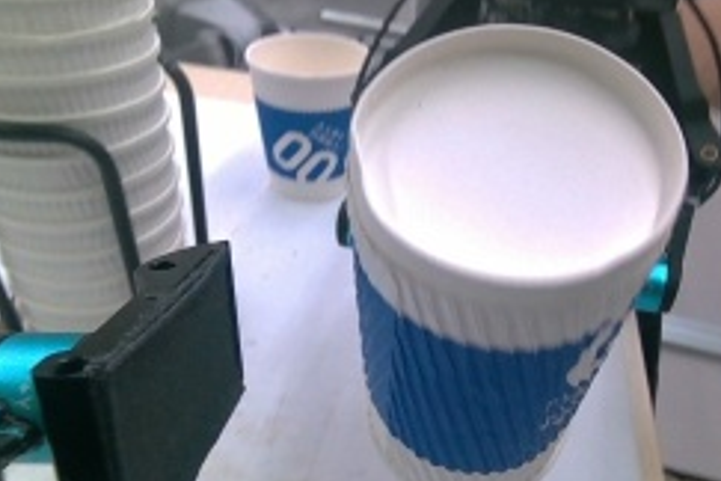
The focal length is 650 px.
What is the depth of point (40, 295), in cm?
27.1
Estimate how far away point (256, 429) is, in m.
0.28
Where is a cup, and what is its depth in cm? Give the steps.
Position in the image: (304, 146)
Endpoints: (307, 34), (307, 197)
Size in the image = 197 - 34 = 163 px
Physical size ≈ 10.9 cm
Depth = focal length · physical size / size in the image = 650 · 10.9 / 163 = 43.5 cm
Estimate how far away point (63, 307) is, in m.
0.27
